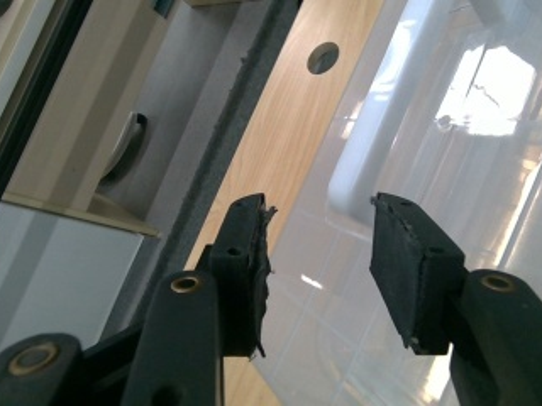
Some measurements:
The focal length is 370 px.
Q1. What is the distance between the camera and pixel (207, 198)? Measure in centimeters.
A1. around 153.2 centimeters

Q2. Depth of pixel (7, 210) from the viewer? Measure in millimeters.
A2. around 1213 millimeters

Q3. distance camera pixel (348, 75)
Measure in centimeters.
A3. around 46.7 centimeters

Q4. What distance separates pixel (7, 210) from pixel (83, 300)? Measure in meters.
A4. around 0.465 meters

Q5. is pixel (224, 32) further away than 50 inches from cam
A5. yes

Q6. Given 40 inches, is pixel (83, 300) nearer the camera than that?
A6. no

